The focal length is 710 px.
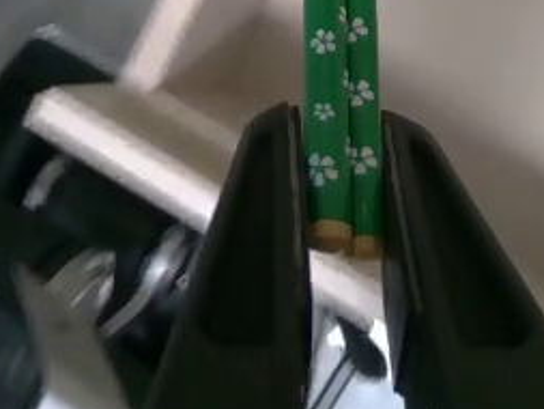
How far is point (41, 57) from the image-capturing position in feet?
2.35

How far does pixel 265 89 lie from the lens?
1.613ft

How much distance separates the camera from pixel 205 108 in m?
0.40

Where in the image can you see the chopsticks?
(334, 22)

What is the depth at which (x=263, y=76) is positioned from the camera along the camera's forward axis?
0.49 meters

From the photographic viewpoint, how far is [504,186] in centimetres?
47.8

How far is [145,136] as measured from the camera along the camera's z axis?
33.5 cm
